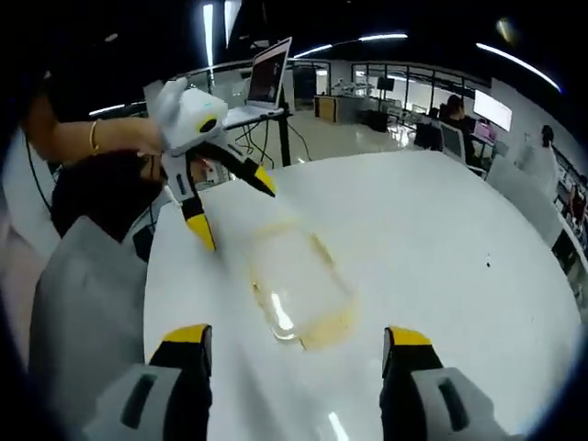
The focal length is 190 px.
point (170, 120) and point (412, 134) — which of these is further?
point (412, 134)

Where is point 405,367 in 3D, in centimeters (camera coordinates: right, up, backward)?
(4.6, -5.6, -5.8)

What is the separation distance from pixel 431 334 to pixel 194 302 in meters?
0.320

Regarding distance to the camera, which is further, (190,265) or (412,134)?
(412,134)

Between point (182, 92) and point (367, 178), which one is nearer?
point (182, 92)

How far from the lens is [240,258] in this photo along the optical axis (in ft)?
0.944

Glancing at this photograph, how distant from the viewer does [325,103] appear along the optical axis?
3902 mm

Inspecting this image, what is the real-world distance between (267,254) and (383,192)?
0.302 metres

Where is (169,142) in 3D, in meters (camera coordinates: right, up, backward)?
(-0.137, 0.100, -0.160)

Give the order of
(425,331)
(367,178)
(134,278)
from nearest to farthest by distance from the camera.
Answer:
1. (425,331)
2. (134,278)
3. (367,178)

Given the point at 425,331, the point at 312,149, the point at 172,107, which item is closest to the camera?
the point at 172,107

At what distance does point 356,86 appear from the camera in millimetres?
3757

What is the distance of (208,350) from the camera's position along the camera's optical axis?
3.31 inches

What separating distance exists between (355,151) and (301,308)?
113.09 inches

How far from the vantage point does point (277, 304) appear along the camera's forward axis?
23.1 centimetres

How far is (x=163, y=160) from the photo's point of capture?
0.177 meters

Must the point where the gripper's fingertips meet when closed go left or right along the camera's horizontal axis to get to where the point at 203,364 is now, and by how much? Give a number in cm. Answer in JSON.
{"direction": "left", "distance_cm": 5.3}

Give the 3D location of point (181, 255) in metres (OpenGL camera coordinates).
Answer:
(-0.199, -0.036, -0.295)

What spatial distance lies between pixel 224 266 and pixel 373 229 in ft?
0.838

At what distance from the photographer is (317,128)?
3.695 metres

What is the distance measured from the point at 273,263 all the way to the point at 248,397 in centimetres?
18.6

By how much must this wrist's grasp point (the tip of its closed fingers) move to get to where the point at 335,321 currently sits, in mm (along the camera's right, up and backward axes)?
(36, -47, -83)

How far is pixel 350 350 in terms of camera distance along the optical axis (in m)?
0.183

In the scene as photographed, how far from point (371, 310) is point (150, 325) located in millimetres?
306

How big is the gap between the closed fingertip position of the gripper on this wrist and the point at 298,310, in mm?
103

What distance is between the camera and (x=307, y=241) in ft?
1.010

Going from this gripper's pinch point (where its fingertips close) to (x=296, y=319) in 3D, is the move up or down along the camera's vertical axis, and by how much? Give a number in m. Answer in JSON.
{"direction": "down", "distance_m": 0.045}
